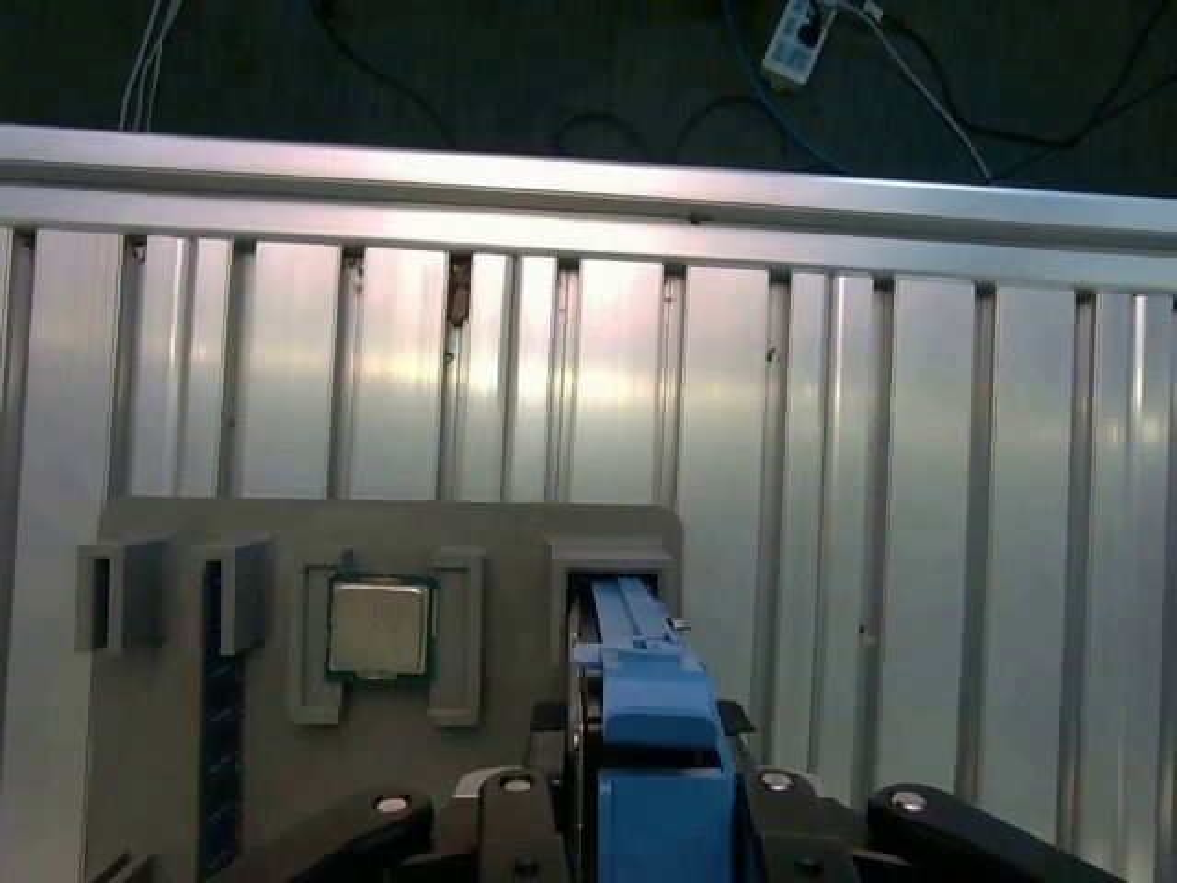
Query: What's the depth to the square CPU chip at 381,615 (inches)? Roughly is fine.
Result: It's 10 inches away.
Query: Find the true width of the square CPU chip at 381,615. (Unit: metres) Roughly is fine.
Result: I'd put it at 0.03 metres.
